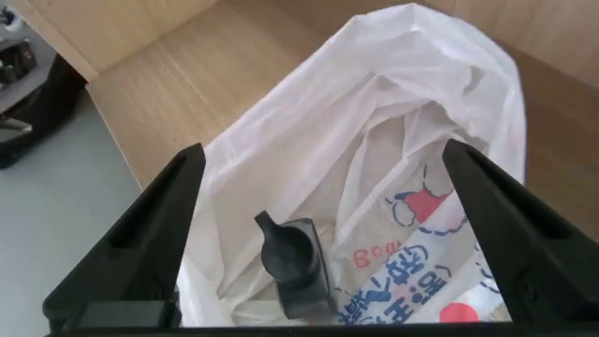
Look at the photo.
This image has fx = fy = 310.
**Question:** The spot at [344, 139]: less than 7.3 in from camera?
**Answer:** no

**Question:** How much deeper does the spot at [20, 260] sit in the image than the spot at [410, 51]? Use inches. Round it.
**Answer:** 33 in

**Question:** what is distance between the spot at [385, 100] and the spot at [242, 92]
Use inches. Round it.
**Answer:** 8 in

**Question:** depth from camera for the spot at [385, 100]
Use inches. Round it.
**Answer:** 13 in

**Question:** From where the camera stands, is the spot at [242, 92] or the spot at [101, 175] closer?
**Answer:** the spot at [242, 92]

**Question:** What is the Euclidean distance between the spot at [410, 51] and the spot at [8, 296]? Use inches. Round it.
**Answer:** 58 in

